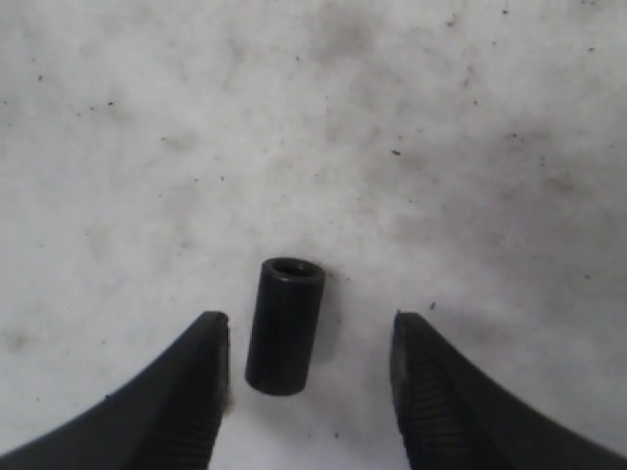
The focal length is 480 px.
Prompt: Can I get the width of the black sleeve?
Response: 0.7 inches

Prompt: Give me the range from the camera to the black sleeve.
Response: 5.1 inches

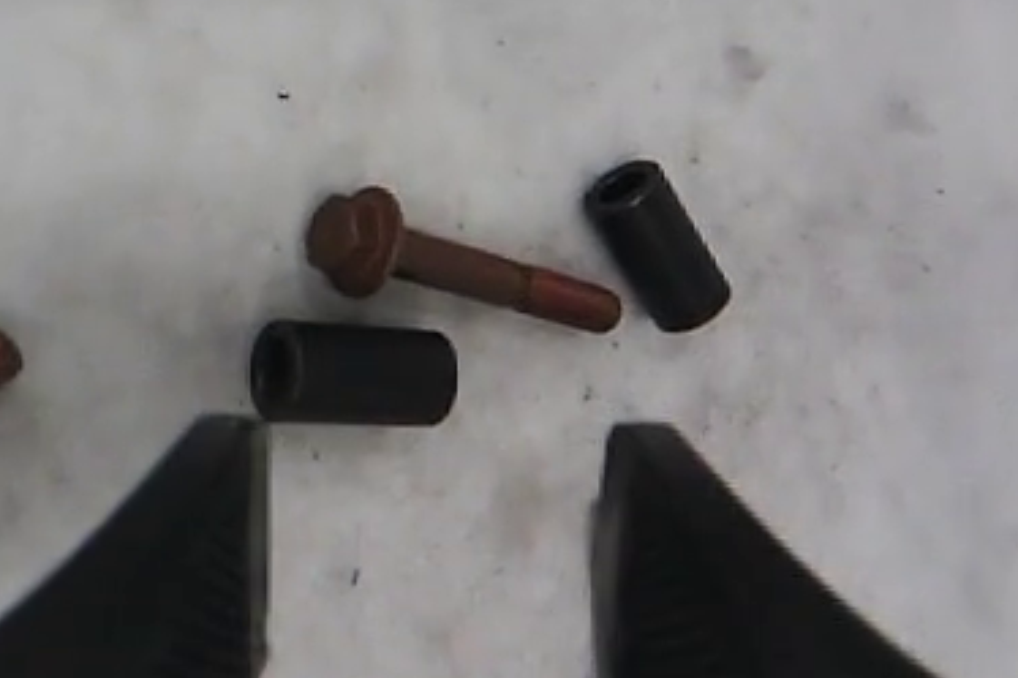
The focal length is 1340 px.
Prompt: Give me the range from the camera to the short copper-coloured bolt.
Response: 9.9 inches

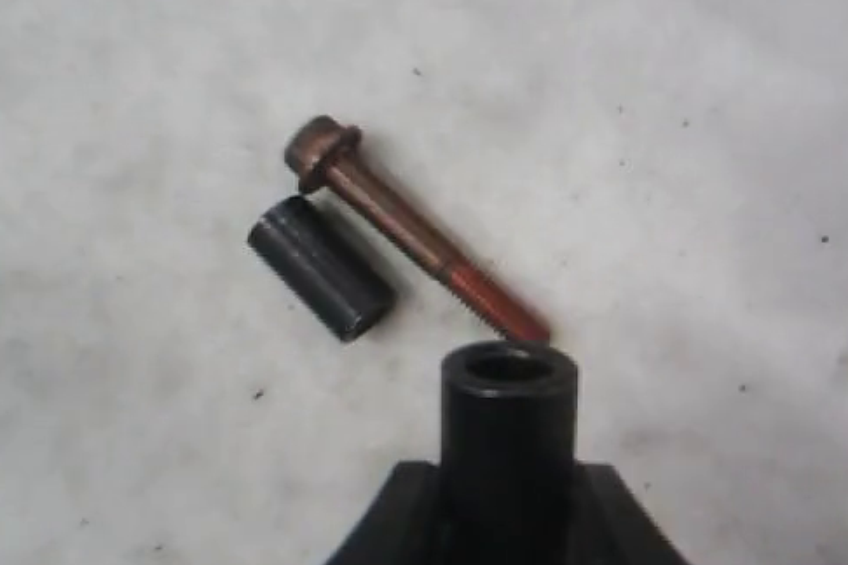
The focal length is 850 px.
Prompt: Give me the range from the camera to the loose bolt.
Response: 7.3 inches

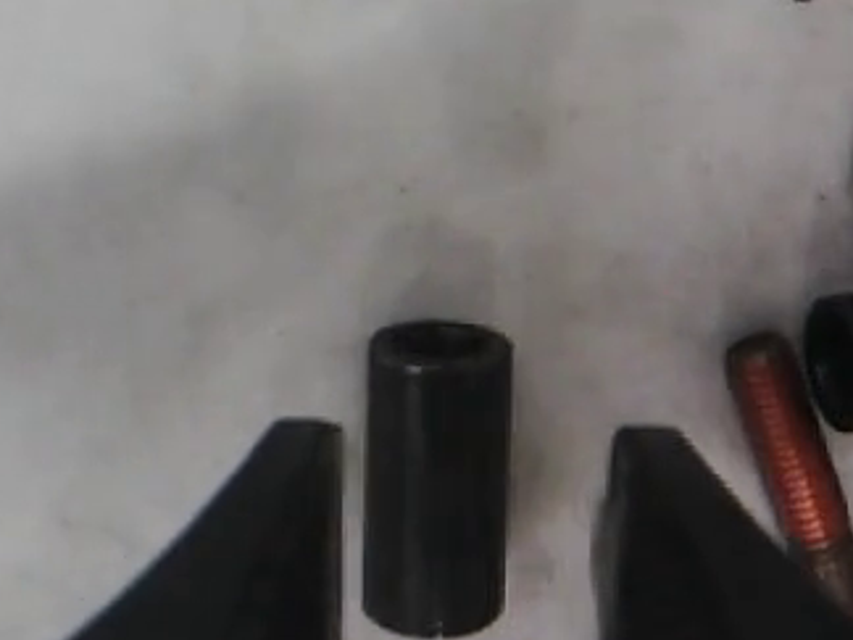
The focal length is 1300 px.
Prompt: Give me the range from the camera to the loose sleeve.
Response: 5.8 inches

